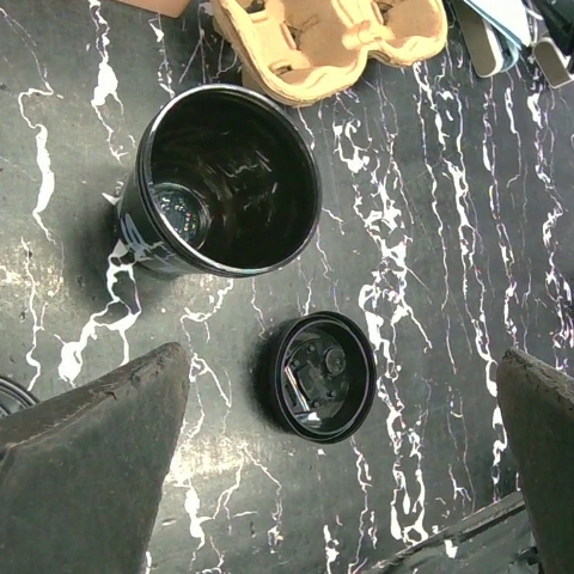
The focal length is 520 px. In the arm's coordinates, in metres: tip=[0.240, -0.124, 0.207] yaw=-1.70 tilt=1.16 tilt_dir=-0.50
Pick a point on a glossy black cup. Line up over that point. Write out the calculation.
Glossy black cup: at (219, 203)
Where the gripper would land: (129, 361)
Gap right in the image ≈ 0.037 m
Gap up in the image ≈ 0.095 m
Image right, in the arm's axes = (cos(yaw), sin(yaw)) = (cos(-1.70), sin(-1.70)) = (-0.129, -0.992)
Image up, in the arm's axes = (-sin(yaw), cos(yaw)) = (0.992, -0.129)
Move = gap right × image right + gap up × image up = 0.037 × (-0.129, -0.992) + 0.095 × (0.992, -0.129) = (0.089, -0.049) m
Goal = tip + move = (0.240, -0.124) + (0.089, -0.049) = (0.329, -0.173) m
Length of the move = √(0.089² + (-0.049)²) = 0.102 m
Lined up before the move (within 0.02 m)? 0.102 ≥ 0.02, so no
